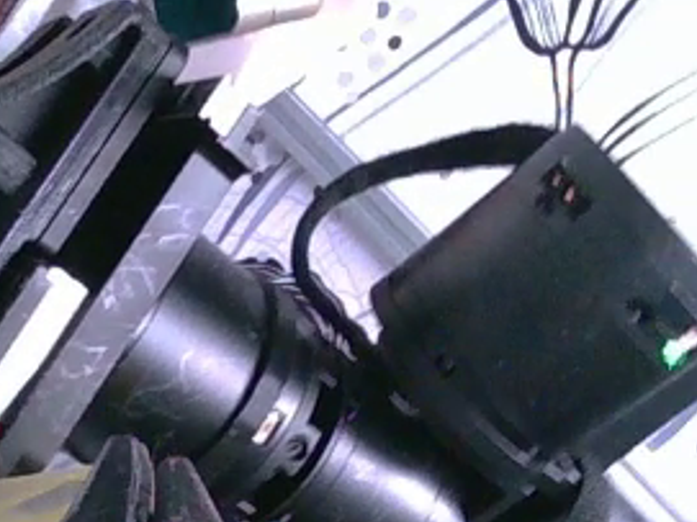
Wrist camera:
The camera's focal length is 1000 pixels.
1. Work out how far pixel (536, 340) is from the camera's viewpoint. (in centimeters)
Pixel (536, 340) sits about 22.9cm away.
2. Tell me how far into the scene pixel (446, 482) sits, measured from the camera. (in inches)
Around 9.7in.
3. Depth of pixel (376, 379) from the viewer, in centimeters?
Close to 24.5cm.
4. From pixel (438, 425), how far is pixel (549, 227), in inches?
Looks like 2.0in.
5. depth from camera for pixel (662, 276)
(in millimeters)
219mm or so.
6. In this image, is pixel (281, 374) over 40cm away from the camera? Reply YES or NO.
NO
